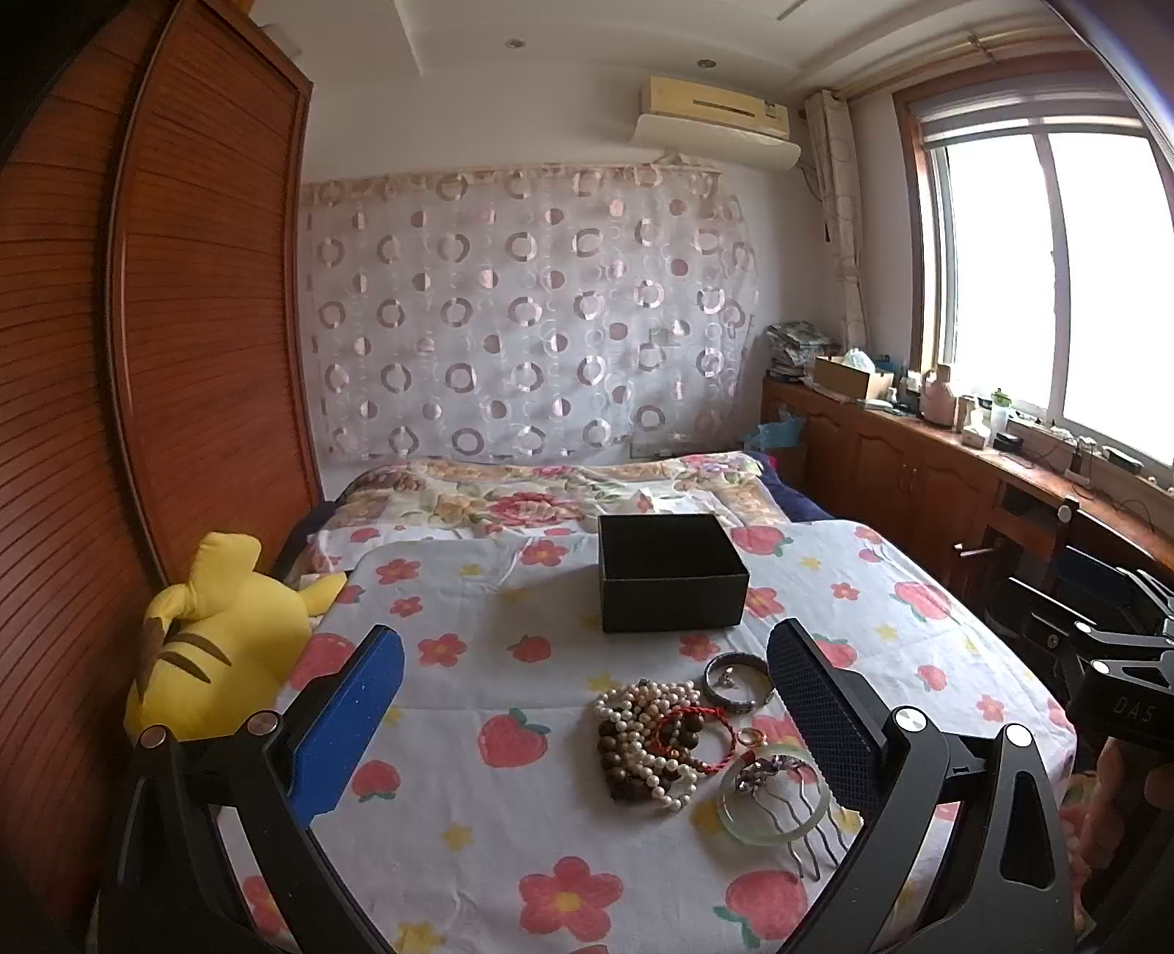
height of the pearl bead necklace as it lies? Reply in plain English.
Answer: I'd say 2.4 centimetres.
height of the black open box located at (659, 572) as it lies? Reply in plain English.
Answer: It's 5.9 centimetres tall.
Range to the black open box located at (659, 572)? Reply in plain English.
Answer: It's roughly 49.1 centimetres from the lens.
